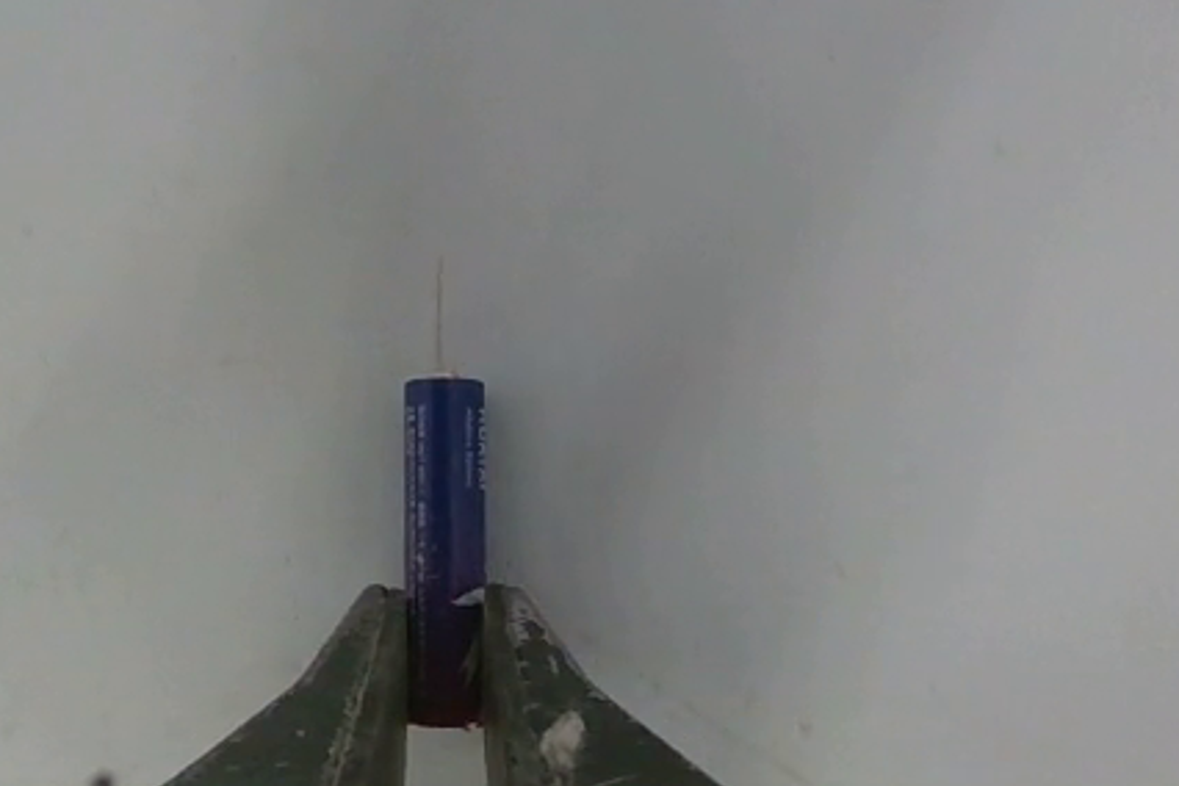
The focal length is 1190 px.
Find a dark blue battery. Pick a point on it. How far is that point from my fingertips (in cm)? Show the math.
Where the fingertips would meet: pixel (445, 615), depth ≈ 14.9 cm
Dark blue battery: pixel (444, 397), depth ≈ 14.5 cm
Ahead = object depth − fingertip depth = 14.5 − 14.9 = -0.4 cm
Right of the fingertips ≈ 0.0 cm
Down from the fingertips ≈ -2.7 cm
Distance = √(ahead² + right² + down²) = √((-0.4)² + 0.0² + (-2.7)²) = 2.7 cm
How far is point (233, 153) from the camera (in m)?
0.165
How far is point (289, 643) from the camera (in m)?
0.159
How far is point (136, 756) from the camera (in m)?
0.164
